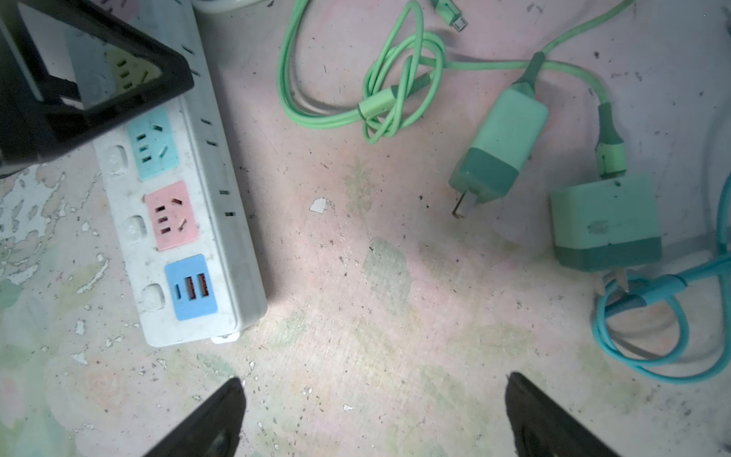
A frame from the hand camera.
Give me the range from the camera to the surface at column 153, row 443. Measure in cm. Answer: Estimated at 21.2 cm.
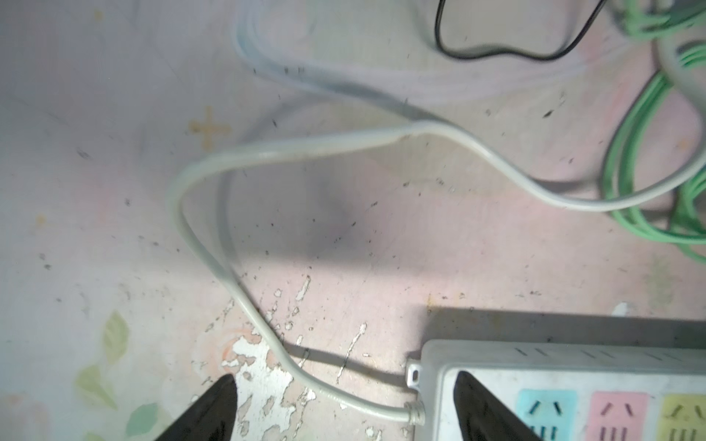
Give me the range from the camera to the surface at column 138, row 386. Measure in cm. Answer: Estimated at 15.9 cm.
